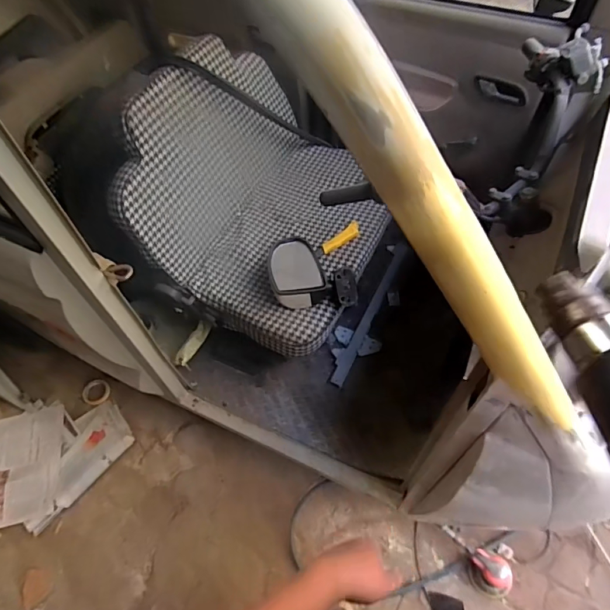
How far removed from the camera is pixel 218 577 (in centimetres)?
130.2

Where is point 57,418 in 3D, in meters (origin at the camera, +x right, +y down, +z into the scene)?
(-0.883, 0.405, 1.555)

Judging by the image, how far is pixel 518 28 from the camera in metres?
1.022

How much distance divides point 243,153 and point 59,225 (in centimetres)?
64.3

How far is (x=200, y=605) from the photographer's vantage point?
4.177 ft

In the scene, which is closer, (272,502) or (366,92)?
(366,92)

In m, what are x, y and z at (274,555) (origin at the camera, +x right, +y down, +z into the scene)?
(-0.093, 0.772, 1.341)

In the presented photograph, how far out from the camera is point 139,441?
151.5 cm

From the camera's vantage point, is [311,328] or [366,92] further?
[311,328]

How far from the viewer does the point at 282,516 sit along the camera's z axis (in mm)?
1385

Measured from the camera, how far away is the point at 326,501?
4.511 ft

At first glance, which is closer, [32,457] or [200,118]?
[200,118]

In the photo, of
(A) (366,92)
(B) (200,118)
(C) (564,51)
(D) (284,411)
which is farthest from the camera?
(D) (284,411)

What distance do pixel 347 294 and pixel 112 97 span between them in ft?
3.272

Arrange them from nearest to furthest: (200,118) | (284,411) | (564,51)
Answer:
(564,51), (200,118), (284,411)

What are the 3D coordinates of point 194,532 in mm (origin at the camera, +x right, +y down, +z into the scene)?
(-345, 713, 1366)

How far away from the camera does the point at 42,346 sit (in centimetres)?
153.7

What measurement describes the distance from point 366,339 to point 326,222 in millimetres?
381

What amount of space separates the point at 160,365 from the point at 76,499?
25.52 inches

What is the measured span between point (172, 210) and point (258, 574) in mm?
1087

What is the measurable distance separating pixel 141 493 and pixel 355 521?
707 millimetres

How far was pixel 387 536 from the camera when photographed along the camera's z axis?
4.342ft

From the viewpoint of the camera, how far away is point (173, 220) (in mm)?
1061
